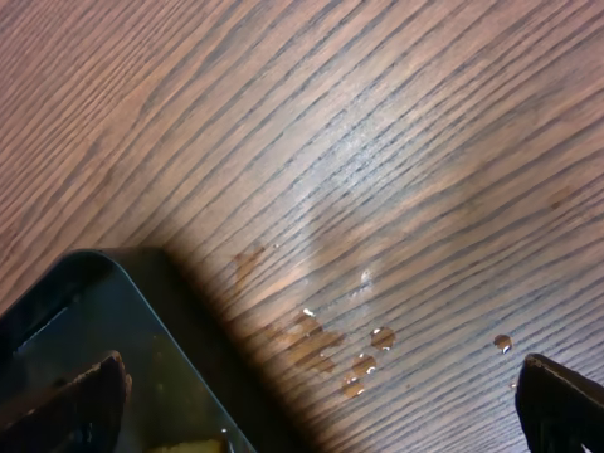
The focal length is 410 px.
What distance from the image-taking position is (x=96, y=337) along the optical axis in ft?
0.777

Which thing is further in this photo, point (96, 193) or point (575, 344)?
point (96, 193)

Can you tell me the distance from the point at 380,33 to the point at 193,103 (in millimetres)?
95

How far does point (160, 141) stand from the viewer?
0.212 metres

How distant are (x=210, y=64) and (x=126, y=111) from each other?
0.173 ft

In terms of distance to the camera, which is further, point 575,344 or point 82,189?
point 82,189

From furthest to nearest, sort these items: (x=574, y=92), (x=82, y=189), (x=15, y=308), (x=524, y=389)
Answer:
(x=82, y=189)
(x=15, y=308)
(x=574, y=92)
(x=524, y=389)

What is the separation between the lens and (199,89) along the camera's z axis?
20.2cm

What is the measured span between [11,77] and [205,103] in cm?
11.9

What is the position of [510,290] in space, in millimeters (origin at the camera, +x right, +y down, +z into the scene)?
(93, 28, 178)

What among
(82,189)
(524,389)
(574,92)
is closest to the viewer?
(524,389)

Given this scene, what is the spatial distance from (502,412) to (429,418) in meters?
0.034

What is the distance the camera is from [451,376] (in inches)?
7.50

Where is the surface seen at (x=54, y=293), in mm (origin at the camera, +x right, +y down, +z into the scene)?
(-125, 34, 212)

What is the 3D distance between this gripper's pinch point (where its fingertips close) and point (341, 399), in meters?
0.125

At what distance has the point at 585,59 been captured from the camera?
0.157 meters

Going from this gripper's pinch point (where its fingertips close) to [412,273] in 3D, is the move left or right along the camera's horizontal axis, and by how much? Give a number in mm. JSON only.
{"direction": "right", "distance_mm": 47}

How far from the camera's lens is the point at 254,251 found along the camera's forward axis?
20.7cm

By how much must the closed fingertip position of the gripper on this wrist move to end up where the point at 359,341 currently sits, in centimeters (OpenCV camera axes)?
(2.4, 2.2, 10.5)

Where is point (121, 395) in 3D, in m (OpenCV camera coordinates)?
(-0.042, 0.040, 0.097)

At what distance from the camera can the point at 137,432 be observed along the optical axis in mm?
239

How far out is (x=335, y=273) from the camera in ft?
0.649

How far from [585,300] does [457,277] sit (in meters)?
0.054

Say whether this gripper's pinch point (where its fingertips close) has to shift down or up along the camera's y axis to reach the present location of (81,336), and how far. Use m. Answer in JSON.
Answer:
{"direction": "down", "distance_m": 0.029}

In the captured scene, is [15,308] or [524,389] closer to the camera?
[524,389]

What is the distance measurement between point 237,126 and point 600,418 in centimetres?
17.6

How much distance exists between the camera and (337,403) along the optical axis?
8.18 inches
